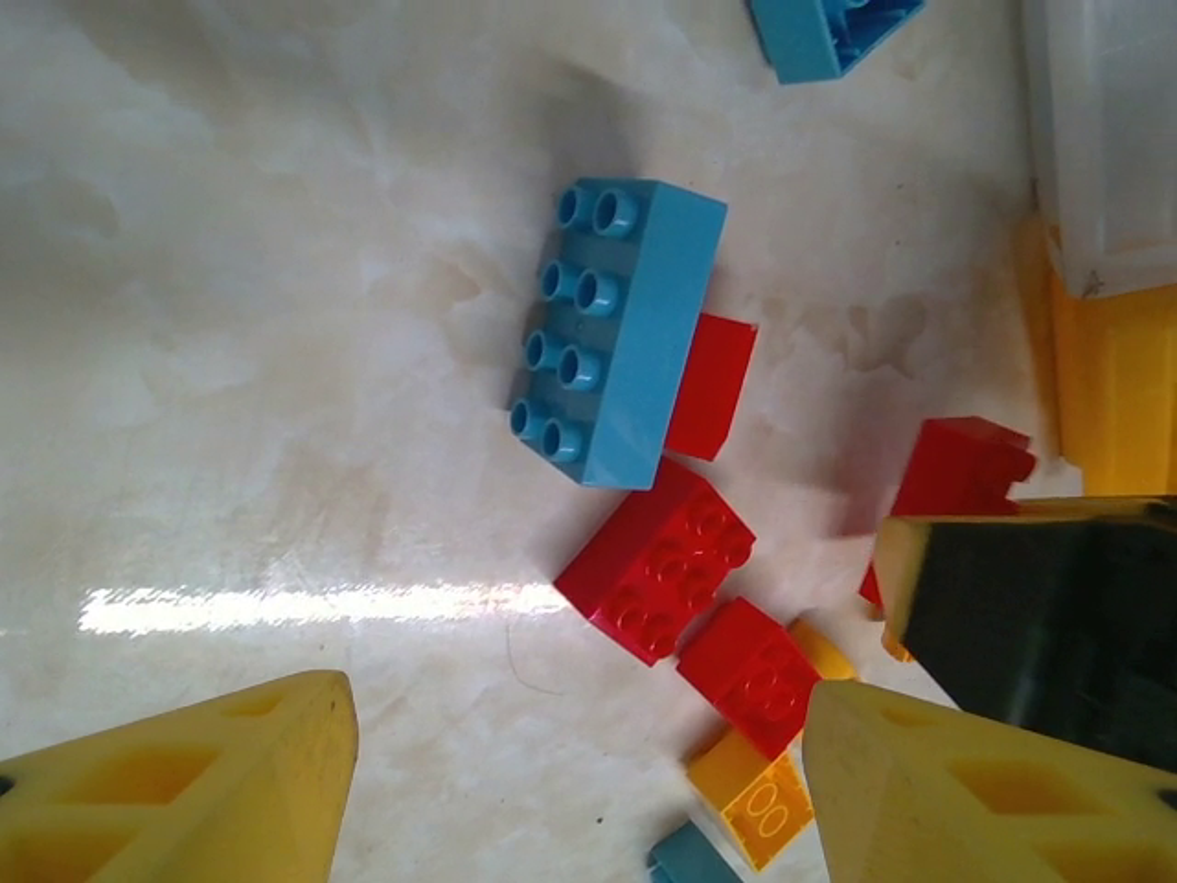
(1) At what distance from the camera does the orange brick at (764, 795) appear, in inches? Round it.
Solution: 10 inches
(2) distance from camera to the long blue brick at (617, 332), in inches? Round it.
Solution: 6 inches
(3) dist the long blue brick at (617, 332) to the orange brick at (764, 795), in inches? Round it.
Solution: 7 inches
